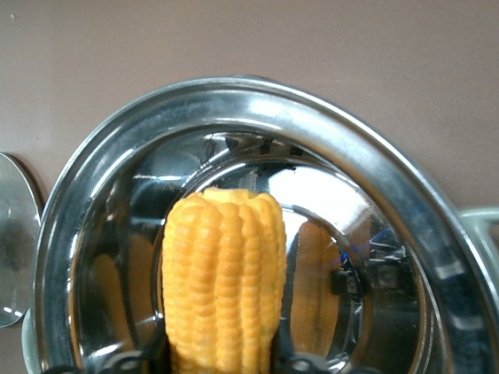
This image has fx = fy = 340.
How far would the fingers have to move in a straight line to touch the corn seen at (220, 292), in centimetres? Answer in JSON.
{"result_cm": 5}

